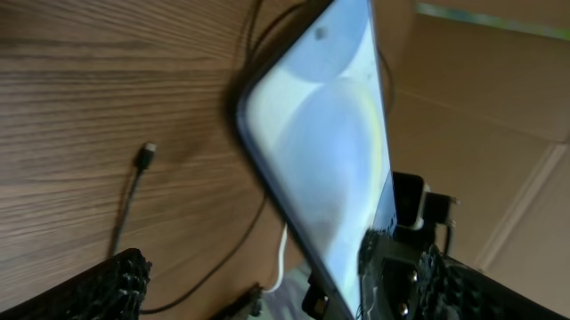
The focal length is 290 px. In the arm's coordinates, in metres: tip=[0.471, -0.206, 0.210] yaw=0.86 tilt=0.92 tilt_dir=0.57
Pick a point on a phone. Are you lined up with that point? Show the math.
Phone: pixel (305, 98)
Spot straight below the gripper: (40, 81)
Gap right in the image ≈ 0.034 m
Gap up in the image ≈ 0.041 m (as if seen from straight overhead; perspective puts the point's pixel below the landing spot)
Image right, in the arm's axes = (cos(yaw), sin(yaw)) = (cos(0.86), sin(0.86)) = (0.652, 0.758)
Image up, in the arm's axes = (-sin(yaw), cos(yaw)) = (-0.758, 0.652)
Move = gap right × image right + gap up × image up = 0.034 × (0.652, 0.758) + 0.041 × (-0.758, 0.652) = (-0.009, 0.053) m
New position = tip + move = (0.471, -0.206) + (-0.009, 0.053) = (0.462, -0.153) m
Distance to move = √((-0.009)² + 0.053²) = 0.054 m
Lined up (within 0.02 m)? 0.054 ≥ 0.02, so no
